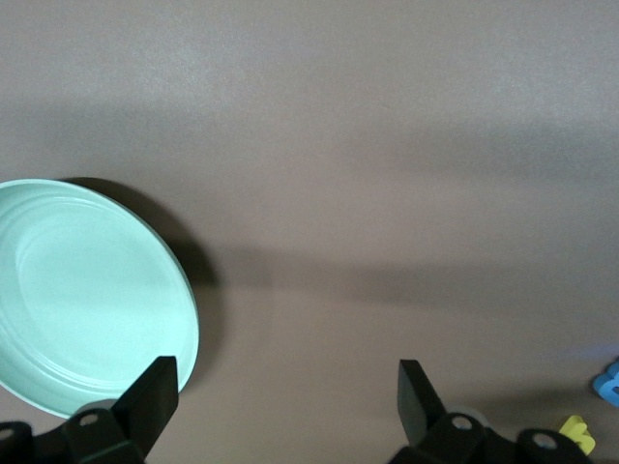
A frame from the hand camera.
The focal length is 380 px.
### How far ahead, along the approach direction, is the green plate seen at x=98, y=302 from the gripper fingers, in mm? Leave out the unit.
130

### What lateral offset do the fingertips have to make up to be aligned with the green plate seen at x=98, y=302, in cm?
left 15.9

